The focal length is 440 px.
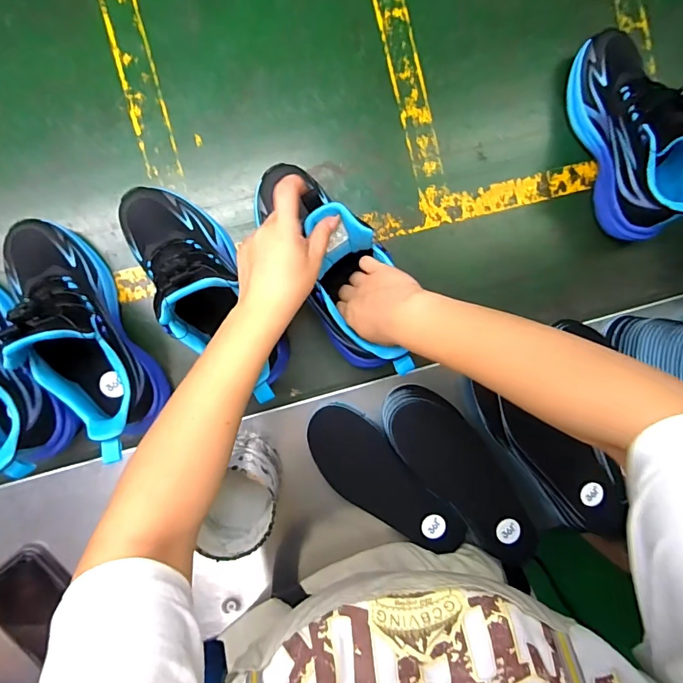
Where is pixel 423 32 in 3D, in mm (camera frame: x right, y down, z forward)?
(97, -366, 524)

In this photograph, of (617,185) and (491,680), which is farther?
(617,185)

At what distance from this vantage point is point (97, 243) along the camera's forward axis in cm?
48.3

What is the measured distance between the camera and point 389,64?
518 millimetres

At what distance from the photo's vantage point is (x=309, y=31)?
0.506 metres

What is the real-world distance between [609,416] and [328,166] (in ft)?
1.297

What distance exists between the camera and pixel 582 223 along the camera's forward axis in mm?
557

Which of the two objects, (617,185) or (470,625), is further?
(617,185)

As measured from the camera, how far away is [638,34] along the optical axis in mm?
553

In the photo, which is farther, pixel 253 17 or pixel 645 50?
pixel 645 50

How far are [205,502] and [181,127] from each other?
403 millimetres

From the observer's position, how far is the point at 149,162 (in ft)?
1.600

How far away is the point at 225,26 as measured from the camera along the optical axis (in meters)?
0.493

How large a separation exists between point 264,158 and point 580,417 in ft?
1.364

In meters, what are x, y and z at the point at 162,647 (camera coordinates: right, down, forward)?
(-0.096, 0.163, 0.232)

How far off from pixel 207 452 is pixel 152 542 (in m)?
0.063

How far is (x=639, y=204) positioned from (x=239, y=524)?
545mm

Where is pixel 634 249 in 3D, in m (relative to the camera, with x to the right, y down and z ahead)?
(0.375, -0.118, 0.565)

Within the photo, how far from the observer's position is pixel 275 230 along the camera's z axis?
34.9 centimetres

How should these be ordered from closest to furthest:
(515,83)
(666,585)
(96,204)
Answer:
1. (666,585)
2. (96,204)
3. (515,83)

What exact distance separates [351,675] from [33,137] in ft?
1.879

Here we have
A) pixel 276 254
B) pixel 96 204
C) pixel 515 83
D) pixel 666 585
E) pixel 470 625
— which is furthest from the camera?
pixel 515 83

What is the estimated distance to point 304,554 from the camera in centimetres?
53.9
